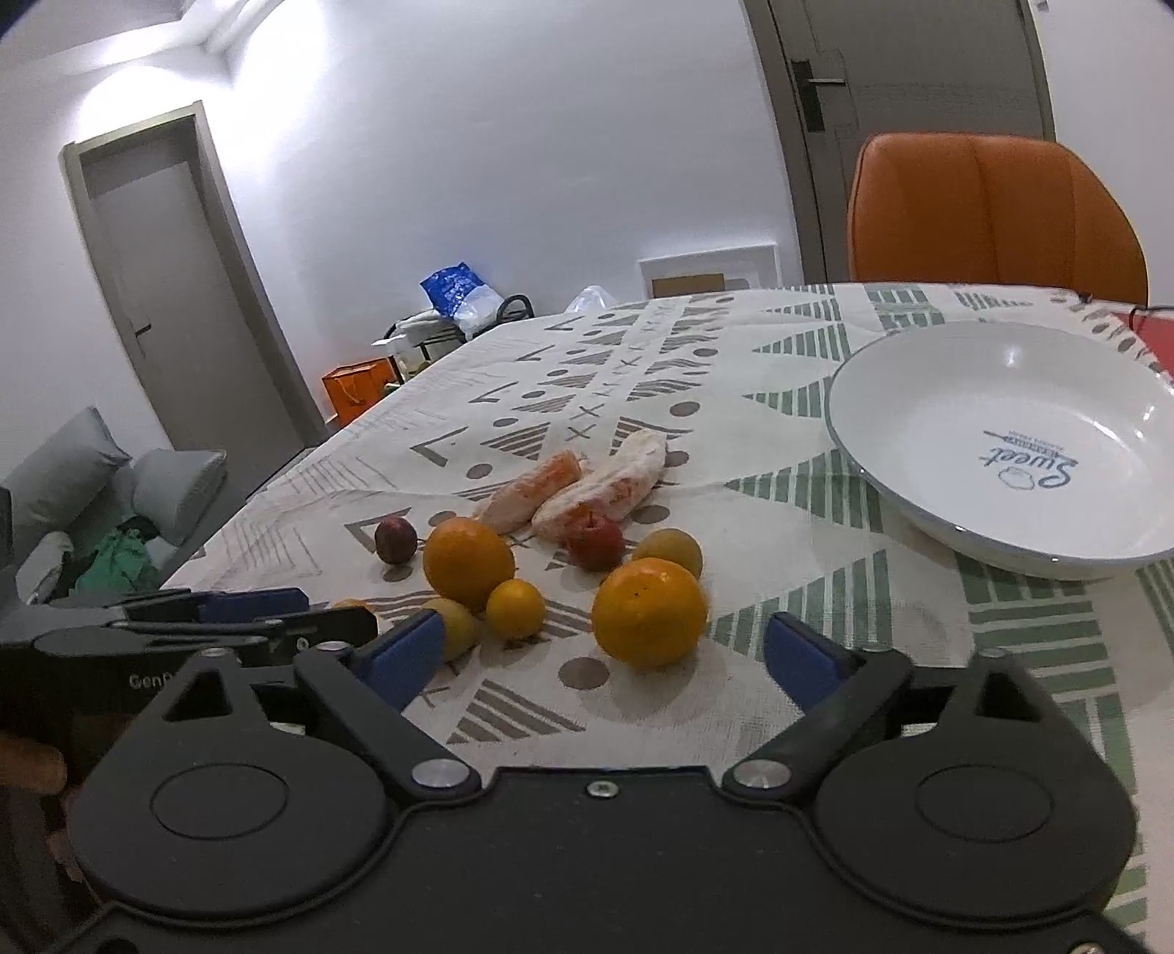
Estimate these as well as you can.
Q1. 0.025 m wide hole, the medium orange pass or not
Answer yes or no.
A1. no

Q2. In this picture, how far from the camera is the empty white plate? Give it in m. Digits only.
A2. 0.239

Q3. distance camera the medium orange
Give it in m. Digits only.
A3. 0.174

